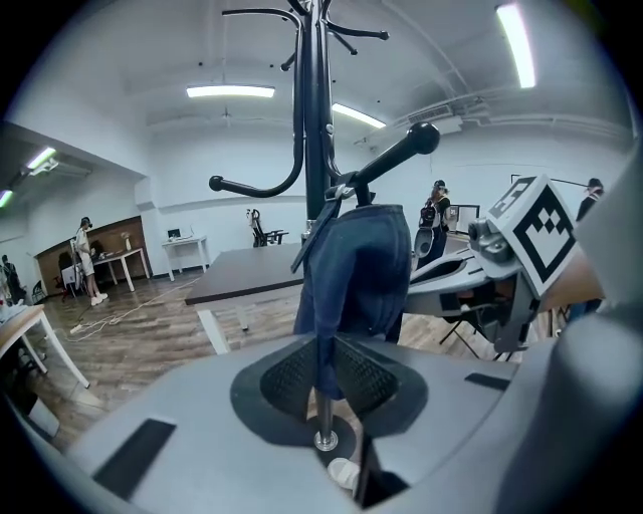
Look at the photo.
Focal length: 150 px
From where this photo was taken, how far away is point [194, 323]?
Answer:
In this image, the depth of point [194, 323] is roughly 1.26 m.
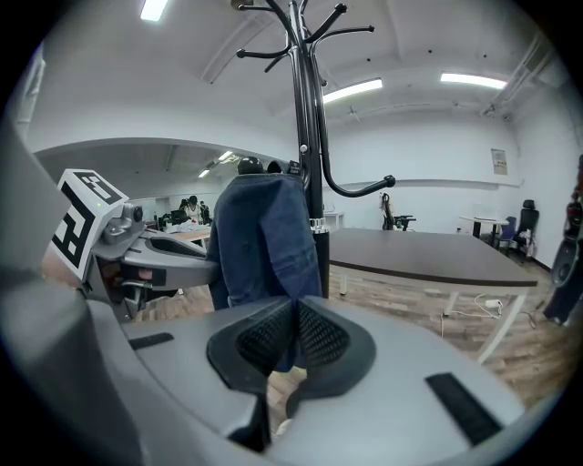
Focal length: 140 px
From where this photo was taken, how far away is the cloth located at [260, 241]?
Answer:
In this image, the depth of the cloth located at [260, 241] is roughly 0.11 m.
